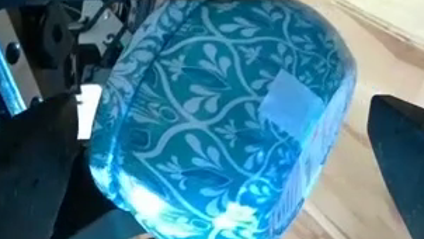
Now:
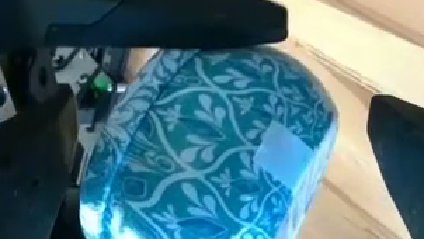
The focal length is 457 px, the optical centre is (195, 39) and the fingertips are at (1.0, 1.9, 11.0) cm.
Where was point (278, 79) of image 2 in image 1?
[288, 27]
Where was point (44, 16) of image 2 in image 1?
out of view
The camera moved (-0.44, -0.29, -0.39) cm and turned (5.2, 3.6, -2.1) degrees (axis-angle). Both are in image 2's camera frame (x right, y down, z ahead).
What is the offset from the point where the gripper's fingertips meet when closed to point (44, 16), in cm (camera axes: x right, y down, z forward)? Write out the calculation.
Same point in image 1: out of view, so can't triangulate
Depth by eye: about 9.7 cm
Right of the camera = (x - centre x) * depth / focal length = (44 - 195) * 9.7 / 457 = -3.2 cm
Down from the camera = (y - centre y) * depth / focal length = (16 - 39) * 9.7 / 457 = -0.5 cm
Offset = (right, down, depth) - fingertips = (-3.2, -0.5, 9.7) - (1.0, 1.9, 11.0) = (-4.2, -2.4, -1.3) cm
Between the fingers? no
